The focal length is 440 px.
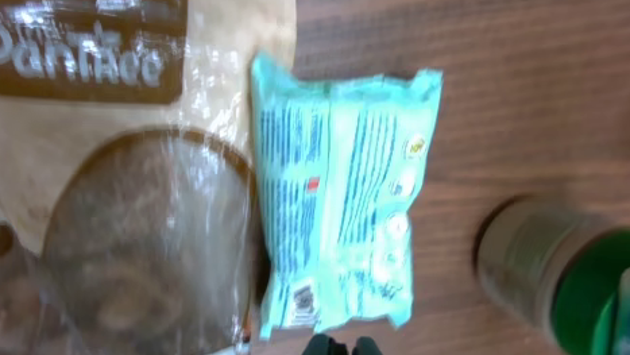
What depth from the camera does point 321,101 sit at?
0.570 feet

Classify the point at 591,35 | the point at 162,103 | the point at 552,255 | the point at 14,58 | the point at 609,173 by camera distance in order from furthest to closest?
the point at 609,173 → the point at 591,35 → the point at 552,255 → the point at 162,103 → the point at 14,58

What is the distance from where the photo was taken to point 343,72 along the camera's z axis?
0.656 ft

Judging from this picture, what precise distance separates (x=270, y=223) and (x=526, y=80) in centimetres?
15.1

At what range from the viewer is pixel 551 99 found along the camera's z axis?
0.229m

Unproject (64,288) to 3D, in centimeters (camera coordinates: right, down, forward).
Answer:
(-8.8, 3.9, 15.6)

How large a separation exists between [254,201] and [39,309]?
85 millimetres

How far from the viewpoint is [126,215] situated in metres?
0.162

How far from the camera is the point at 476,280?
0.802ft

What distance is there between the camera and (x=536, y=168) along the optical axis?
0.777 feet

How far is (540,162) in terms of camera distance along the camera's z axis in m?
0.237

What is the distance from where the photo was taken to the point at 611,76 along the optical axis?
23.6cm

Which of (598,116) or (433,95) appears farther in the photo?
(598,116)

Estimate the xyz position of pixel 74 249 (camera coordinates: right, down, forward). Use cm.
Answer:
(-8.3, 2.5, 15.6)

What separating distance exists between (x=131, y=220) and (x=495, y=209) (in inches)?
7.19

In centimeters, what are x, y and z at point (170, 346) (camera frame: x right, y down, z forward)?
(-5.6, 6.6, 17.0)

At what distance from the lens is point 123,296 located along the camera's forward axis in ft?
0.534

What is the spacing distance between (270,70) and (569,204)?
0.192 meters

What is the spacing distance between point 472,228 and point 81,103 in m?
0.192

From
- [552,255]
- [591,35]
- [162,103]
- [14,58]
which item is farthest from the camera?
[591,35]

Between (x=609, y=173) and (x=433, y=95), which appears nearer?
(x=433, y=95)

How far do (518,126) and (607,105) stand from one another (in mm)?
60

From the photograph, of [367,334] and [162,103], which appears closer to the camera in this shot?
[162,103]
